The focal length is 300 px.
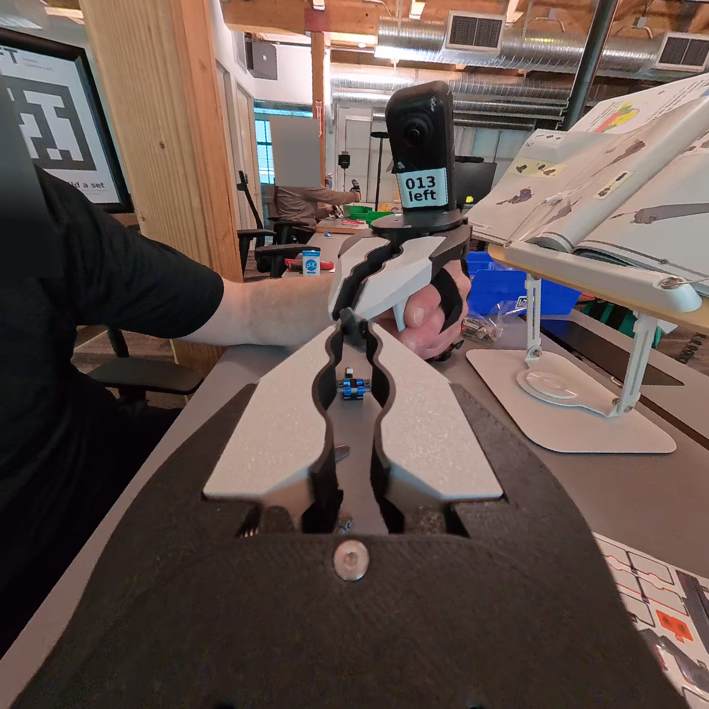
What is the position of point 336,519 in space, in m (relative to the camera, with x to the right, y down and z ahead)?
(-0.013, 0.130, 0.234)

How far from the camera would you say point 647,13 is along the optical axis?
12.781 feet

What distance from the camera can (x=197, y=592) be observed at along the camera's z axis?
0.149 ft

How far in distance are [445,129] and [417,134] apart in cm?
1.9

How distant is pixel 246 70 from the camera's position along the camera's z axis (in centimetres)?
495.7

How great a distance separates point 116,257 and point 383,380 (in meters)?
0.388

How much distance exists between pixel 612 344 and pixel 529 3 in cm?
537.8

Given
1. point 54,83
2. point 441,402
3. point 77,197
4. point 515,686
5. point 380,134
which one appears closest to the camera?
point 515,686

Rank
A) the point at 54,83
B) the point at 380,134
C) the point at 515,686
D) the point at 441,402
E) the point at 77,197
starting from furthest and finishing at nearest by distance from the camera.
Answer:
the point at 380,134
the point at 54,83
the point at 77,197
the point at 441,402
the point at 515,686

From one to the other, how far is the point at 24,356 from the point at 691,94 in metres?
0.776

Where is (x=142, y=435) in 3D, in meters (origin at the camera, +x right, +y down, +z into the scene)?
(-0.328, 0.126, 0.464)

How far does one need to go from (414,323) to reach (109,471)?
42.3cm

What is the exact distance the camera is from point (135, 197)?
684 mm

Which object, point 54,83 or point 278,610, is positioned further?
point 54,83

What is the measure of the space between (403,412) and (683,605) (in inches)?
10.61

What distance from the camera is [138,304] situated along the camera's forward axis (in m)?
0.370

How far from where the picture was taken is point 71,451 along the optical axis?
0.322 metres

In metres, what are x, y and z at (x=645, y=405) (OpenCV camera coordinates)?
(0.387, 0.068, 0.392)

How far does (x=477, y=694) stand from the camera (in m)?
0.037

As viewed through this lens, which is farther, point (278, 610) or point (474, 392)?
point (474, 392)

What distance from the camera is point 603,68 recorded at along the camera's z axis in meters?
3.867

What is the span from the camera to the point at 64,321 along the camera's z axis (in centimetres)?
32.2

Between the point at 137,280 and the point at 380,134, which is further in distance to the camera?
the point at 380,134
